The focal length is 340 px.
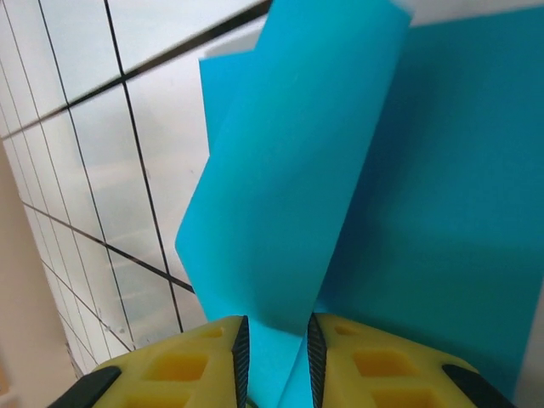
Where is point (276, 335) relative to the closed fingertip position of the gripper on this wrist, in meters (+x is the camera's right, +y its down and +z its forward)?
(-0.001, 0.004, 0.009)

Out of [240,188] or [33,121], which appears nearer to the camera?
[240,188]

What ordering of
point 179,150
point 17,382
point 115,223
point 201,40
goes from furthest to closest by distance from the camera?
point 17,382
point 115,223
point 179,150
point 201,40

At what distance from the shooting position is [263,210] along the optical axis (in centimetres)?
8.3

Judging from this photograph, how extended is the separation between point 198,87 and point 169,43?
22 millimetres

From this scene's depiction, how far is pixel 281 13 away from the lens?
2.61 inches

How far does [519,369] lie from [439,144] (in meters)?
0.05

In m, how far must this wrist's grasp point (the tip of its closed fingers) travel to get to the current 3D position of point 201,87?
0.08

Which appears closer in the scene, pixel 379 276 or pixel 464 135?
pixel 464 135

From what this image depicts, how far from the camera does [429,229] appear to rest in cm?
7.0

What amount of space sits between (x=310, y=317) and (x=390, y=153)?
47 millimetres

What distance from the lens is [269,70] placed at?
71 millimetres

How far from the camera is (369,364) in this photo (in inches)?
2.81

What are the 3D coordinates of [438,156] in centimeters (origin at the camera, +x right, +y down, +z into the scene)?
(3.2, -1.0, 6.5)

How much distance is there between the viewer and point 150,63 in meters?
0.13

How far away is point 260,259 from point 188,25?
0.258 feet

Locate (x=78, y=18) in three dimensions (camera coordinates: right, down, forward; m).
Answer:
(-0.099, -0.097, 0.170)

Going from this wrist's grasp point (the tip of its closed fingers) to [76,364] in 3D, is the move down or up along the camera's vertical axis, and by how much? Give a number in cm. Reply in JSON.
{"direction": "down", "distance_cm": 25.9}

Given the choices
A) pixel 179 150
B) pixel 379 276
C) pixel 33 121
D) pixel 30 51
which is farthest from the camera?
pixel 33 121

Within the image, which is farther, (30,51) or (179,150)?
(30,51)

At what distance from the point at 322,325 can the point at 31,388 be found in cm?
76.7

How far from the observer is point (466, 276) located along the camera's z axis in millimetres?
67

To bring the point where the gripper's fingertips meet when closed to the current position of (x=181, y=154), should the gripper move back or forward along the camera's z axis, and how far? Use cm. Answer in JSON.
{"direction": "forward", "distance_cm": 4.0}

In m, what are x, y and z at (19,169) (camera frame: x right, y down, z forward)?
(-0.358, -0.054, 0.471)

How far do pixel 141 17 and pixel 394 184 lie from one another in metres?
0.12

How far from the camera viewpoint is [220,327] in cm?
8.0

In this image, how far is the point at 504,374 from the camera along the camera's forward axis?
67 millimetres
